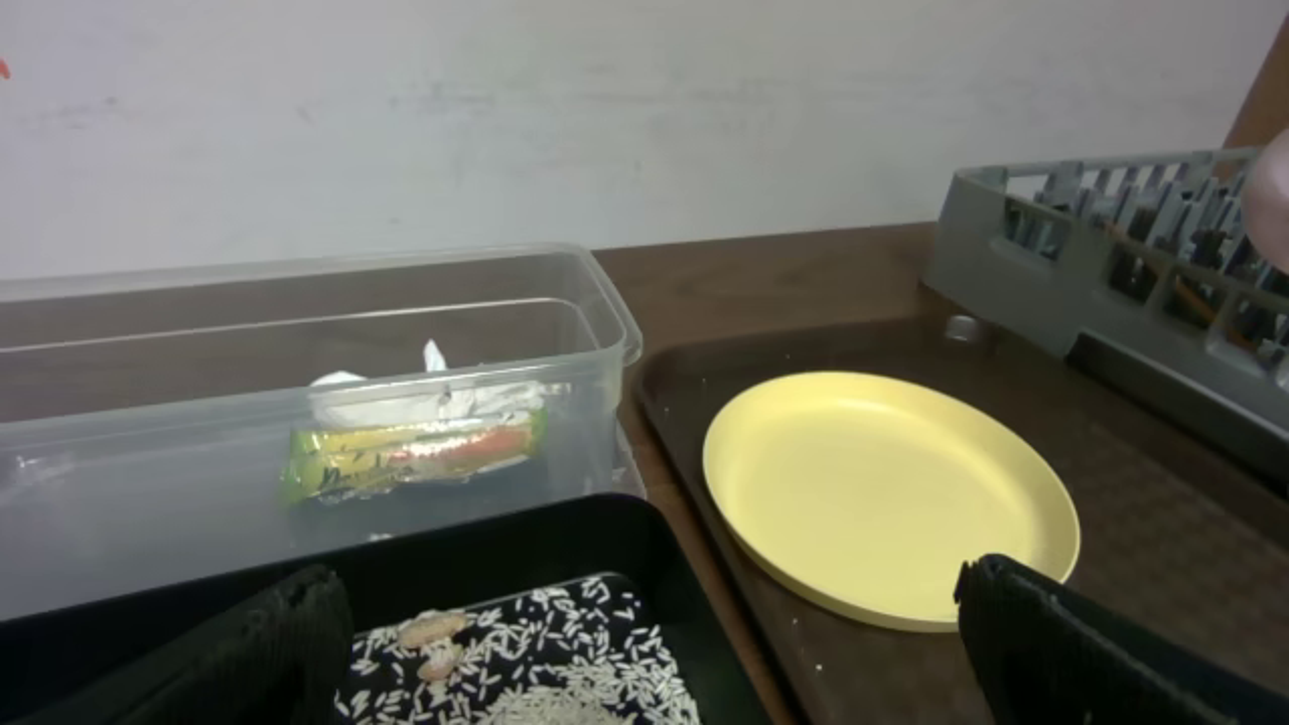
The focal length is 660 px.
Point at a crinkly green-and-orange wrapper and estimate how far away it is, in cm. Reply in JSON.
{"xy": [359, 462], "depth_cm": 25.9}
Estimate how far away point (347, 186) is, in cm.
52.5
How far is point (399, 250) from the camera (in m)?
0.56
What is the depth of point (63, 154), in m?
0.46
